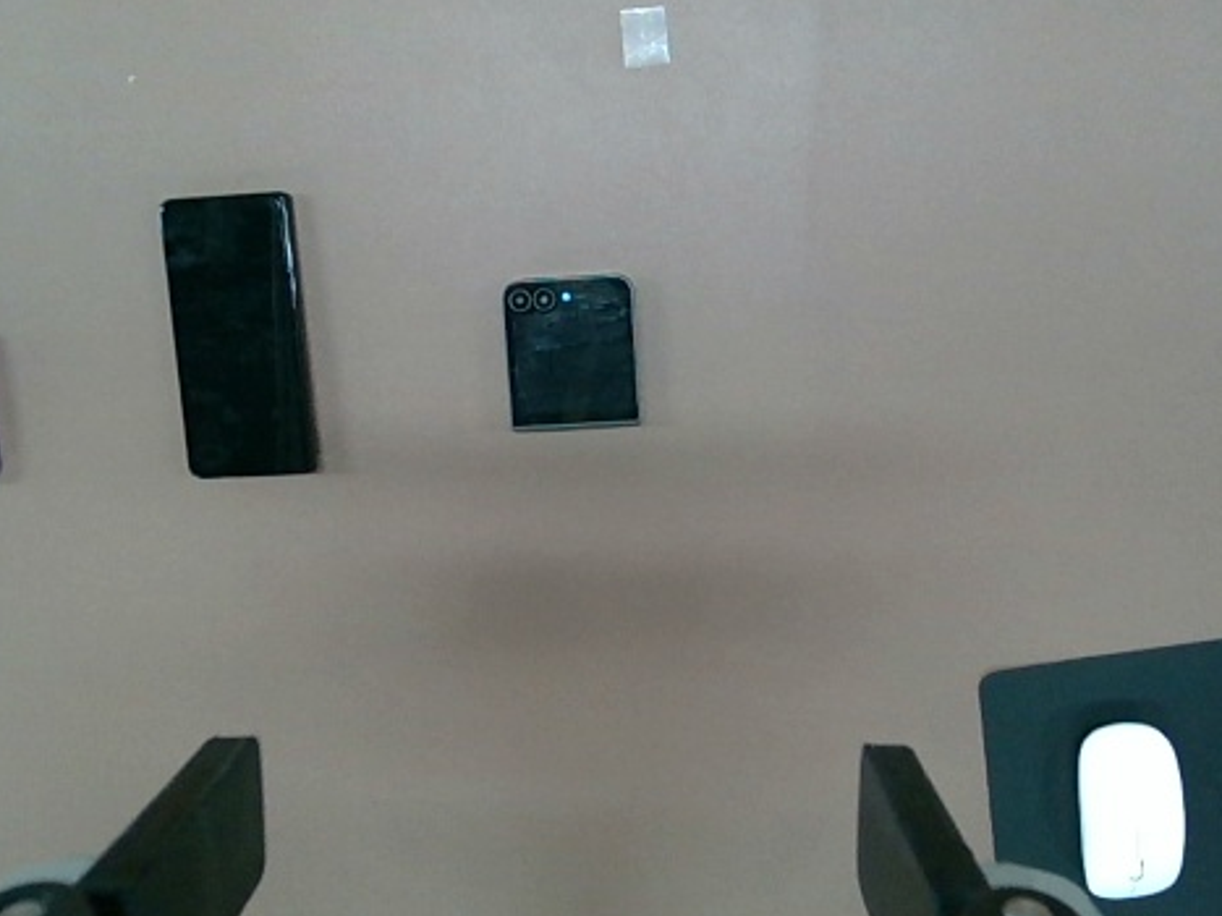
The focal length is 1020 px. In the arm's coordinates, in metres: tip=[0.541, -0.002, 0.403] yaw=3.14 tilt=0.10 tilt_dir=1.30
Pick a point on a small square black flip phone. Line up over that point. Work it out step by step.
Small square black flip phone: pixel (571, 354)
Spot straight below the gripper: (628, 362)
Gap right in the image: about -0.031 m
Gap up in the image: about 0.005 m
Image right, in the arm's axes = (cos(yaw), sin(yaw)) = (cos(3.14), sin(3.14)) = (-1.000, 0.002)
Image up, in the arm's axes = (-sin(yaw), cos(yaw)) = (-0.002, -1.000)
Move = gap right * image right + gap up * image up = -0.031 * (-1.000, 0.002) + 0.005 * (-0.002, -1.000) = (0.031, -0.005) m
Goal = tip + move = (0.541, -0.002) + (0.031, -0.005) = (0.572, -0.007) m
Distance to move = sqrt(0.031^2 + (-0.005)^2) = 0.031 m
Lined up before the move (within 0.02 m)? 0.031 >= 0.02, so no
